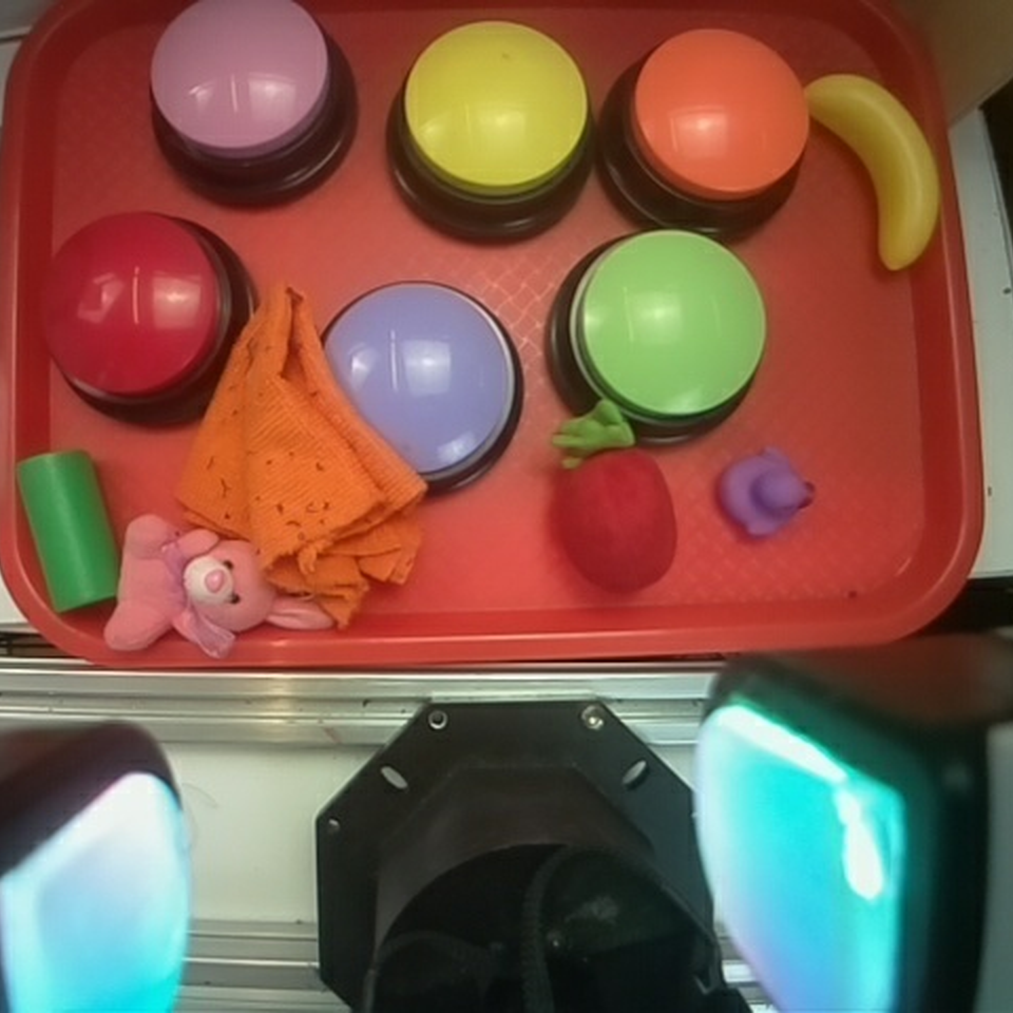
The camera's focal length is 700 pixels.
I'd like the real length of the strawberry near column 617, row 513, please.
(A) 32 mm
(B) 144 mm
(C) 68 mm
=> C
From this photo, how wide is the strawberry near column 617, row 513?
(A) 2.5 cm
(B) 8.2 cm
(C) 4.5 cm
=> C
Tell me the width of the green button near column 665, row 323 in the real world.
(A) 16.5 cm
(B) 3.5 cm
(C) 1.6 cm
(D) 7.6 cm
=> D
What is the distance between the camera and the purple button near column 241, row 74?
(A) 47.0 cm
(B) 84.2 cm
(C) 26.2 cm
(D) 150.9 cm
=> C
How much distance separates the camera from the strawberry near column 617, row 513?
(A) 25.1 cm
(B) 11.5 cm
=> A
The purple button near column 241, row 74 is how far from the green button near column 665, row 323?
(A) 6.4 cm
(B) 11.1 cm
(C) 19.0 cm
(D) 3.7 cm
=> C
